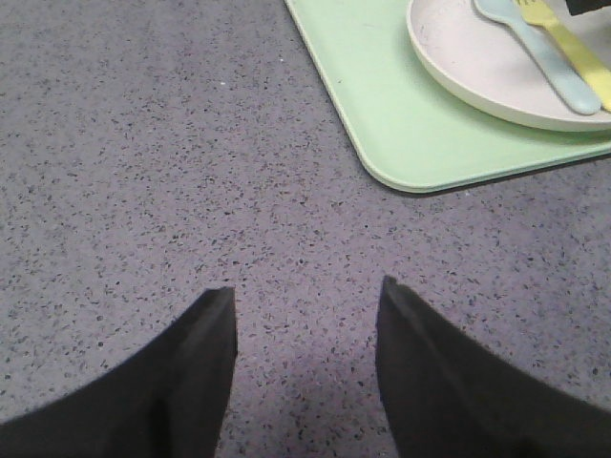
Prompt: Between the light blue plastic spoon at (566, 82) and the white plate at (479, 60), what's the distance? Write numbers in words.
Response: sixty-three millimetres

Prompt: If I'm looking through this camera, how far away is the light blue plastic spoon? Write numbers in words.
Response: three hundred thirty-six millimetres

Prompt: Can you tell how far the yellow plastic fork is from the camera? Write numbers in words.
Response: three hundred forty-seven millimetres

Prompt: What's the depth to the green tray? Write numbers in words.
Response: three hundred sixteen millimetres

